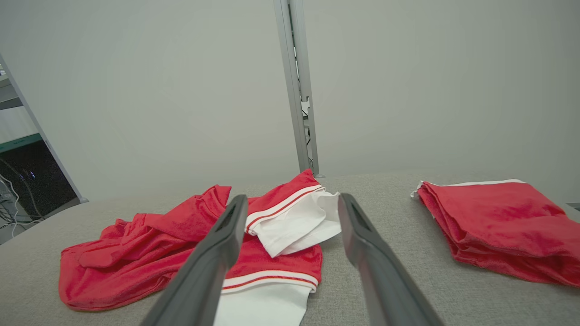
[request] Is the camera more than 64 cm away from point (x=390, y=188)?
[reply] Nope
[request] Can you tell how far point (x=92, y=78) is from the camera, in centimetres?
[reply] It's roughly 73.7 cm from the lens.
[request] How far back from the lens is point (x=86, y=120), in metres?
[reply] Its depth is about 0.803 m.
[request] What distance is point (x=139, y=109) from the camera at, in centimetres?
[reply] Estimated at 76.3 cm.
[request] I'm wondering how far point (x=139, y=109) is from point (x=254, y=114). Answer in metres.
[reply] My estimate is 0.406 m.
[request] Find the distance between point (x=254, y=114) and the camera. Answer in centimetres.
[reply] Somewhere near 72.6 cm.
